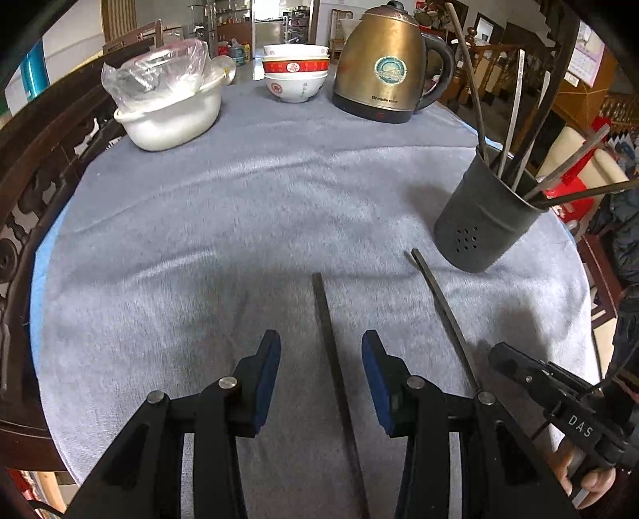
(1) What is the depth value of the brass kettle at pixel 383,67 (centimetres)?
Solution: 26.7 centimetres
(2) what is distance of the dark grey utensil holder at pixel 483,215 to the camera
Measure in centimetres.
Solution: 15.8 centimetres
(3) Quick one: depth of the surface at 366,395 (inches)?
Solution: 6.0 inches
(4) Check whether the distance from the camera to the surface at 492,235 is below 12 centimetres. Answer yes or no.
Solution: no
